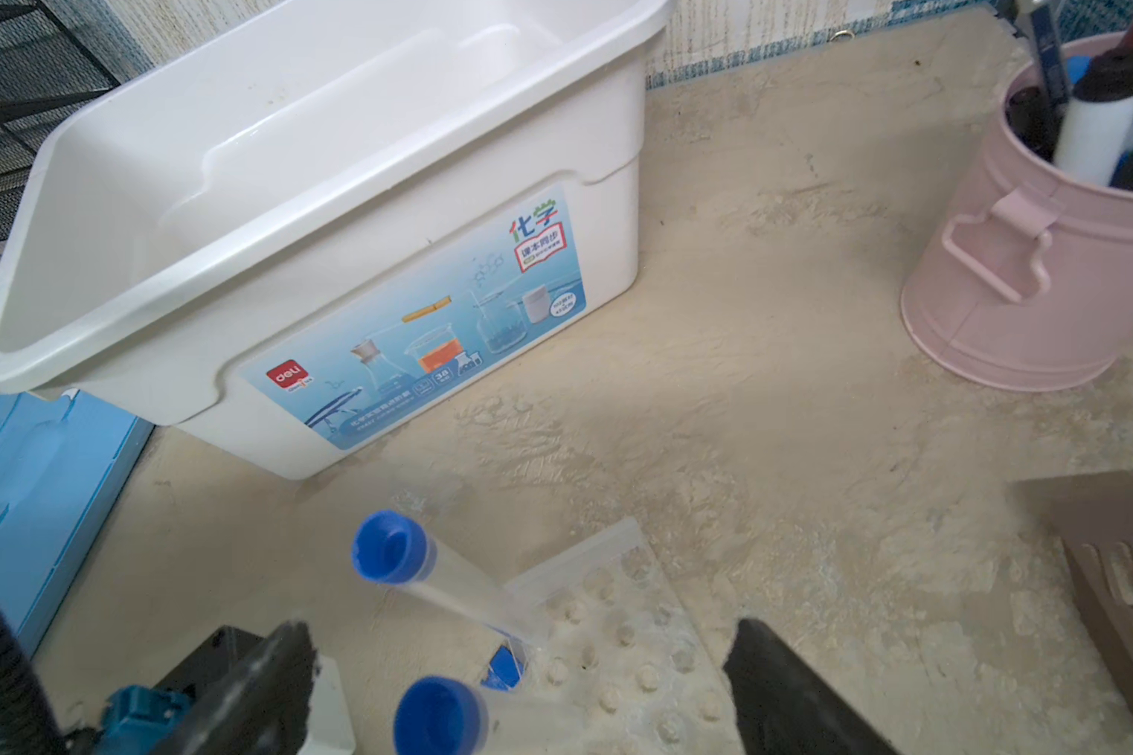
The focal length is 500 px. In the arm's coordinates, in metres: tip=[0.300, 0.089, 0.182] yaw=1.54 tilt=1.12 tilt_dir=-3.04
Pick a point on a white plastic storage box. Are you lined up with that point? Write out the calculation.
White plastic storage box: at (344, 206)
Where the gripper would land if it went straight down: (622, 719)
Gap right in the picture ≈ -0.068 m
Gap up in the picture ≈ 0.148 m
Picture right, in the arm's axes = (cos(yaw), sin(yaw)) = (cos(1.54), sin(1.54)) = (0.031, 1.000)
Picture up, in the arm's axes = (-sin(yaw), cos(yaw)) = (-1.000, 0.031)
Move = gap right × picture right + gap up × picture up = -0.068 × (0.031, 1.000) + 0.148 × (-1.000, 0.031) = (-0.150, -0.063) m
Goal = tip + move = (0.300, 0.089) + (-0.150, -0.063) = (0.150, 0.026) m
Distance to move = √((-0.150)² + (-0.063)²) = 0.163 m
Lined up (within 0.02 m)? 0.163 ≥ 0.02, so no
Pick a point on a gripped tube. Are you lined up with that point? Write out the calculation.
Gripped tube: at (398, 556)
Where the gripper would land if it went straight down: (622, 719)
Gap right in the picture ≈ -0.033 m
Gap up in the picture ≈ 0.024 m
Picture right, in the arm's axes = (cos(yaw), sin(yaw)) = (cos(1.54), sin(1.54)) = (0.031, 1.000)
Picture up, in the arm's axes = (-sin(yaw), cos(yaw)) = (-1.000, 0.031)
Move = gap right × picture right + gap up × picture up = -0.033 × (0.031, 1.000) + 0.024 × (-1.000, 0.031) = (-0.025, -0.032) m
Goal = tip + move = (0.300, 0.089) + (-0.025, -0.032) = (0.275, 0.057) m
Distance to move = √((-0.025)² + (-0.032)²) = 0.041 m
Lined up (within 0.02 m)? 0.041 ≥ 0.02, so no
